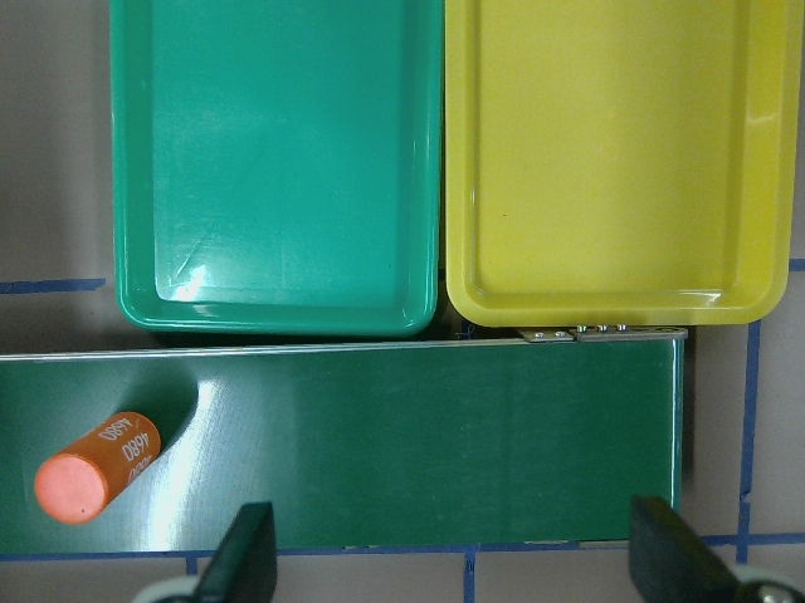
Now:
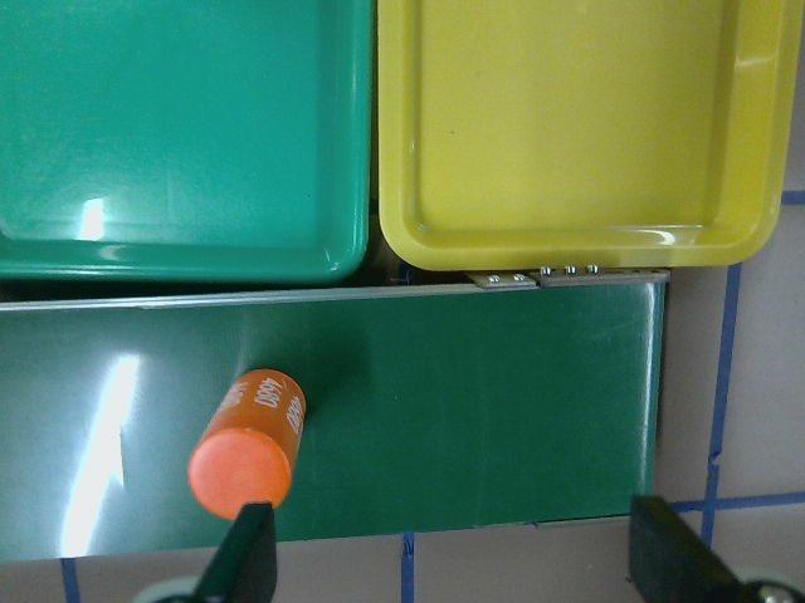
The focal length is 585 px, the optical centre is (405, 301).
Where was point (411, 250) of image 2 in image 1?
[471, 310]
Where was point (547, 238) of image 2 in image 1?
[585, 300]
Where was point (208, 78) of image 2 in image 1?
[314, 178]
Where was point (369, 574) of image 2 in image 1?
[434, 586]
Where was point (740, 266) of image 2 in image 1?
[759, 324]
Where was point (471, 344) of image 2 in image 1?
[519, 387]
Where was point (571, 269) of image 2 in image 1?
[603, 327]
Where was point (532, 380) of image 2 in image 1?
[571, 418]
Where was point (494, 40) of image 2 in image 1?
[539, 143]
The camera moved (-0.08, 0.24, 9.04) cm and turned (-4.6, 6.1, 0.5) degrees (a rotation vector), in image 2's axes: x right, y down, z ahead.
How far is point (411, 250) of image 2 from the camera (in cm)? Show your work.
In image 1: (471, 310)
Lens distortion: small
Without the rotation = (471, 310) rotated by (4.6, -6.1, -0.5) degrees = (408, 263)
Parallax in y = 263 − 250 = 13 px
Pixels from centre = 263 − 301 = -38 px
Depth = (focal length × move down − pixels from centre × move ahead) / parallax = (585 × 0.24 − (-38) × 9.04) / 13 = (140.4 − (-343.52)) / 13 = 483.92 / 13 = 37.2 cm
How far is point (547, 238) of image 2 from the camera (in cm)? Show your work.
In image 1: (585, 300)
Lens distortion: small
Without the rotation = (585, 300) rotated by (4.6, -6.1, -0.5) degrees = (519, 252)
Parallax in x = 519 − 547 = -28 px
Pixels from centre = 519 − 405 = 114 px
Depth = (focal length × move right − pixels from centre × move ahead) / parallax = (585 × (-0.08) − 114 × 9.04) / (-28) = (-46.8 − 1030.56) / (-28) = -1077.36 / (-28) = 38.5 cm
